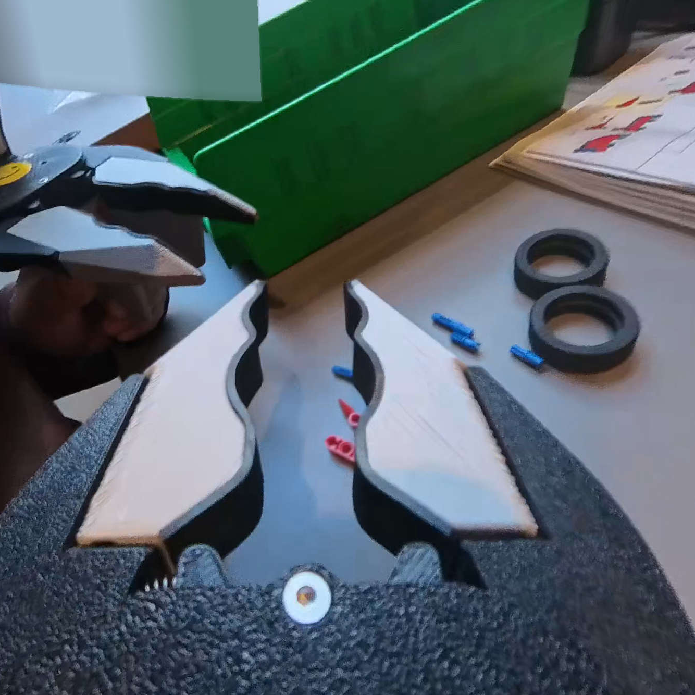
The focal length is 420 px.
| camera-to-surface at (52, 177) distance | 20.2 cm |
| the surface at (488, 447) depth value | 8.1 cm |
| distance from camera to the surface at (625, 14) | 32.2 cm |
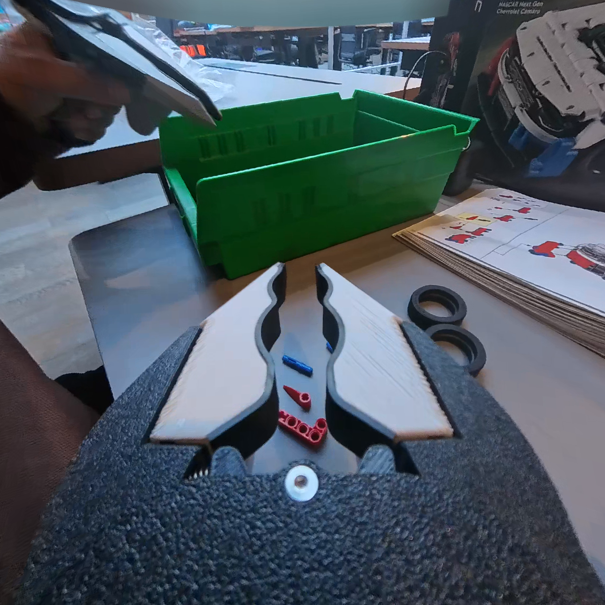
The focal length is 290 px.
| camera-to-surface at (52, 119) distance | 27.1 cm |
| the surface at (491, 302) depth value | 24.9 cm |
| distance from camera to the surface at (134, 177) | 228.7 cm |
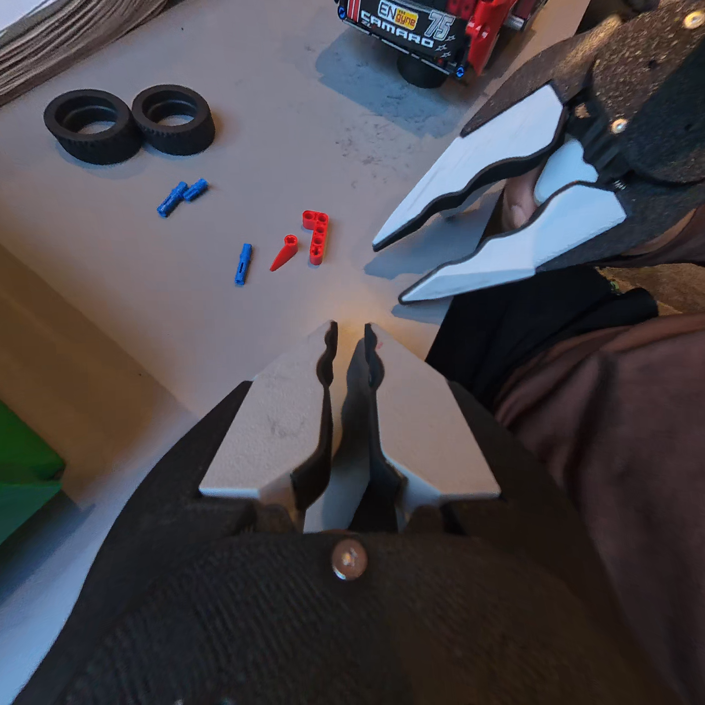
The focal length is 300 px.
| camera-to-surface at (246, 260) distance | 16.1 cm |
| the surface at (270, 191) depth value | 18.5 cm |
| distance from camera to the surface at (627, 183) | 13.1 cm |
